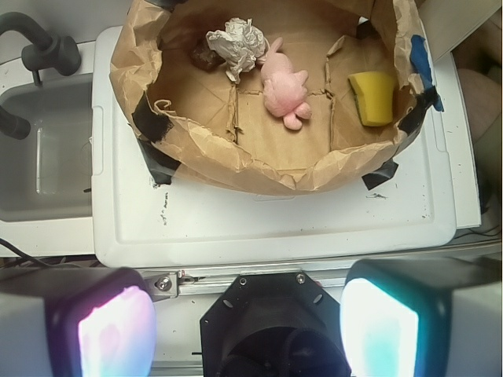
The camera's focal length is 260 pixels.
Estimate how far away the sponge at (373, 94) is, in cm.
27.9
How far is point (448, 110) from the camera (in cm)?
29.0
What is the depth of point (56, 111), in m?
0.337
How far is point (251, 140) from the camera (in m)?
0.290
